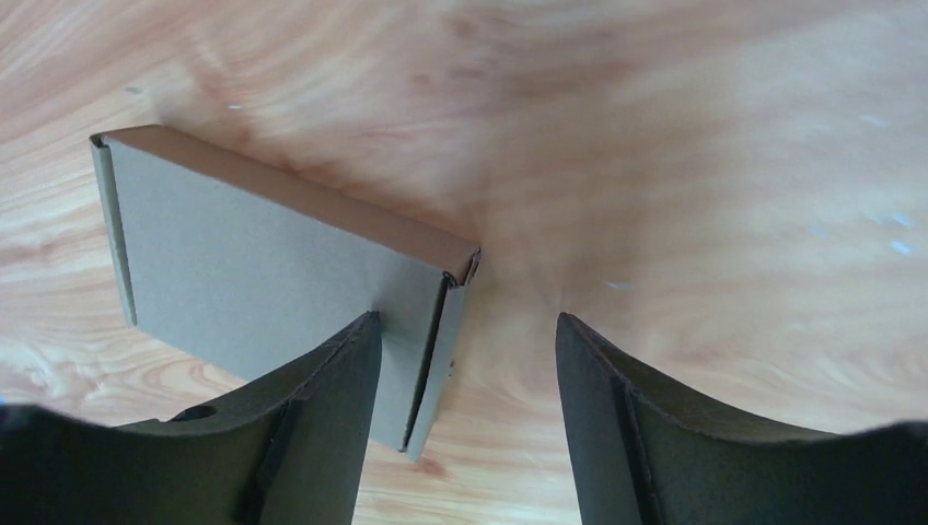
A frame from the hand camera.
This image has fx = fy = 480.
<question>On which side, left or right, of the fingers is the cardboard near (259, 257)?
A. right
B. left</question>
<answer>B. left</answer>
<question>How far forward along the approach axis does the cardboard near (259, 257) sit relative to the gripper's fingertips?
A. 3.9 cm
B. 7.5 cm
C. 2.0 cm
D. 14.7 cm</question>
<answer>C. 2.0 cm</answer>
